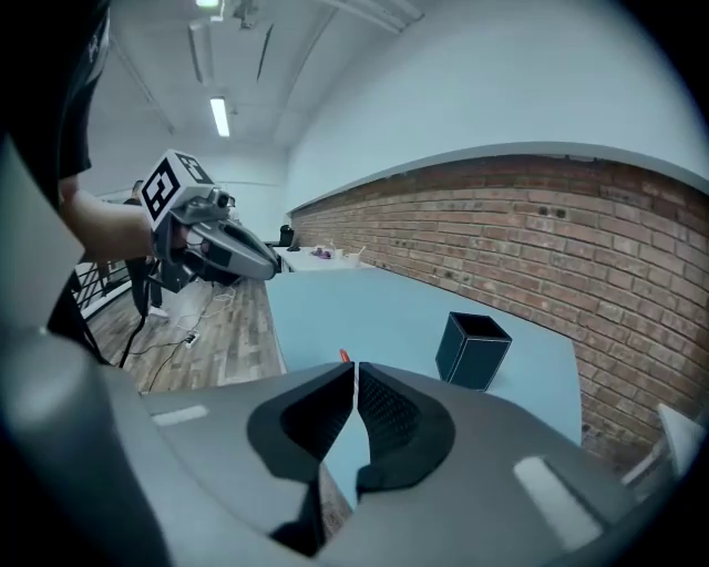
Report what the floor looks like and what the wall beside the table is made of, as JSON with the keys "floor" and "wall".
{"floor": "wood planks", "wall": "brick, with a plain white section above"}

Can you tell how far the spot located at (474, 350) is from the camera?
21.4 cm

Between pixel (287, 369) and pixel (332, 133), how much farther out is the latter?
113.5 cm

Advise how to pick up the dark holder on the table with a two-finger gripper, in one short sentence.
Close the fingers gently on one of its upright walls, with one finger inside the open top and one outside, and lift it straight up.

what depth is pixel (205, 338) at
123.7 cm

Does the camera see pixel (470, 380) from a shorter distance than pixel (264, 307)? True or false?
True

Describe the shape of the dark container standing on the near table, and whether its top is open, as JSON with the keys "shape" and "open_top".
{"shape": "rectangular box", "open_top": true}

